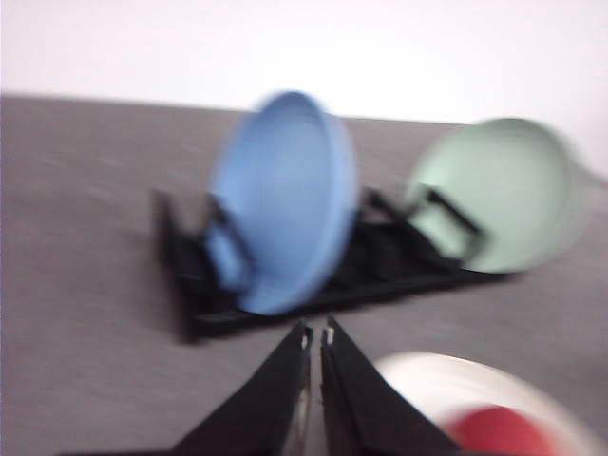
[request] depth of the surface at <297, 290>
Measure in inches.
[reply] ~14.2 inches.
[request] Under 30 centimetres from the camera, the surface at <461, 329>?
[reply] Nope.
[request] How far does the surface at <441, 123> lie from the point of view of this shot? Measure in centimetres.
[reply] ~96.8 centimetres.
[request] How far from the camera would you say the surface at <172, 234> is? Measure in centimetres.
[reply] ~36.5 centimetres.
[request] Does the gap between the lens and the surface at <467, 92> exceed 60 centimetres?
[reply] Yep.
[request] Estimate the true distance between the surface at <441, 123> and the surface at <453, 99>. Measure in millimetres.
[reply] ~59 millimetres.
